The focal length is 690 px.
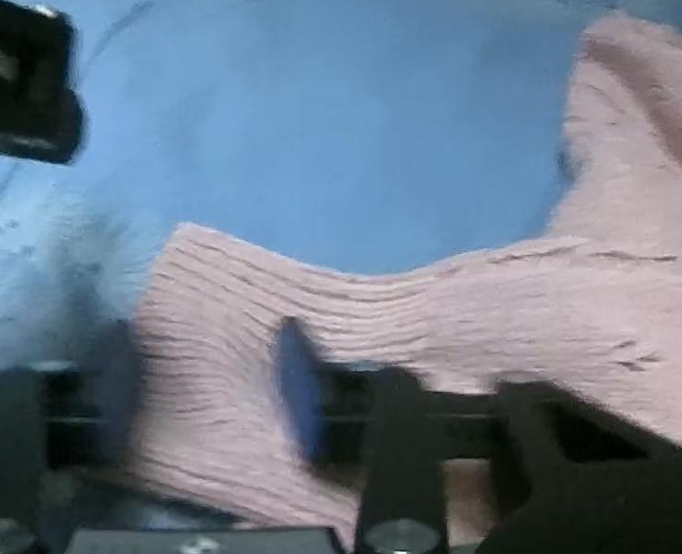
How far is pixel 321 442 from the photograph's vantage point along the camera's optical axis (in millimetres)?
97

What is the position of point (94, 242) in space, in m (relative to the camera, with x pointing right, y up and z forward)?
(-0.071, 0.009, 0.191)

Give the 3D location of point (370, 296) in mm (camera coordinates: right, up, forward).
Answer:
(6, -4, 151)

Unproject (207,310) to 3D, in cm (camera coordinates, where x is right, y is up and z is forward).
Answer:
(-2.9, -0.8, 15.0)

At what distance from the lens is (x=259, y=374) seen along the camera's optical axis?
0.464ft

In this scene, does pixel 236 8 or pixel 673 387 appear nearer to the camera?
pixel 673 387

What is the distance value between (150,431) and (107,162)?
0.11 metres

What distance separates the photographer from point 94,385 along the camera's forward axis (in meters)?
0.09

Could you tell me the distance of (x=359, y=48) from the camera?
267 mm

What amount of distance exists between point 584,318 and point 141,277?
115 mm

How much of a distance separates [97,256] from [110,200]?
0.077ft

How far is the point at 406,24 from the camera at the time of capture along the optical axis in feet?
0.92

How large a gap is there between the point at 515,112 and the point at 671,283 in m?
0.12

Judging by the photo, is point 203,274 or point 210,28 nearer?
point 203,274

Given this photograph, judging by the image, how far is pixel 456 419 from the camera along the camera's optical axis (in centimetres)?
8.8

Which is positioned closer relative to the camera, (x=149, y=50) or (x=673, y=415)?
(x=673, y=415)

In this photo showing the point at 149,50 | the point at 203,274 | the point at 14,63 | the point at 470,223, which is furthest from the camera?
the point at 149,50

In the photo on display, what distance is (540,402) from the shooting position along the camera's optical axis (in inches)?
3.56

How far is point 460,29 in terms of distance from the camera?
280 mm

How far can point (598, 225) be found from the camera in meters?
0.17

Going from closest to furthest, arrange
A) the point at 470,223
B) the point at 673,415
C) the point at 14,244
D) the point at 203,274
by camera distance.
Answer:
the point at 673,415
the point at 203,274
the point at 14,244
the point at 470,223

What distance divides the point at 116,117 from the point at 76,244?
61mm
